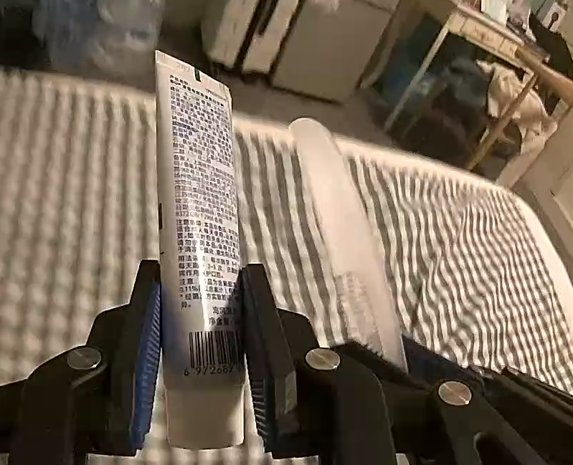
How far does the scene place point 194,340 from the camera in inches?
4.24

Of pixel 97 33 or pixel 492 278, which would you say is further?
pixel 97 33

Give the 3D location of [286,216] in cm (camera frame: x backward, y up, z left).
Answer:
(-44.5, 1.6, 0.0)

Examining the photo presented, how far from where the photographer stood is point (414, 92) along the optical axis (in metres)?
1.858

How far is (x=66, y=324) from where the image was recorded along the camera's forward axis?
28.8 cm

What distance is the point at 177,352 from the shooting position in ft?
0.349

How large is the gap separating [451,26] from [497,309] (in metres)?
1.490

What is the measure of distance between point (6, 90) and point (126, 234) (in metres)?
0.195

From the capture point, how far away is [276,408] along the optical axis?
0.242ft

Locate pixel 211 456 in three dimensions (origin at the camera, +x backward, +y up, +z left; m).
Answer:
(-0.283, -0.160, 0.045)

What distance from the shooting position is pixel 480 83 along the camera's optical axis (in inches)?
60.34

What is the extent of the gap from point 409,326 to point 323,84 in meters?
1.547

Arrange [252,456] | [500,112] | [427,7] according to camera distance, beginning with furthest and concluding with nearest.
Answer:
1. [427,7]
2. [500,112]
3. [252,456]

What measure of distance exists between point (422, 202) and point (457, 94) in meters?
1.258

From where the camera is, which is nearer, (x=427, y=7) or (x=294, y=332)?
(x=294, y=332)

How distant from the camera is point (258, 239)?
417 mm

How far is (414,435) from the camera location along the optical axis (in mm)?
76

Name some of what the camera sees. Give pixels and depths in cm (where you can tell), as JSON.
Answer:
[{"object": "desk", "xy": [489, 32], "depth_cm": 161.5}, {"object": "checked bed cover", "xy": [44, 175], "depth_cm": 33.9}, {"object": "white tube", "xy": [195, 161], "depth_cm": 12.6}, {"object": "comb", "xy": [331, 190]}]
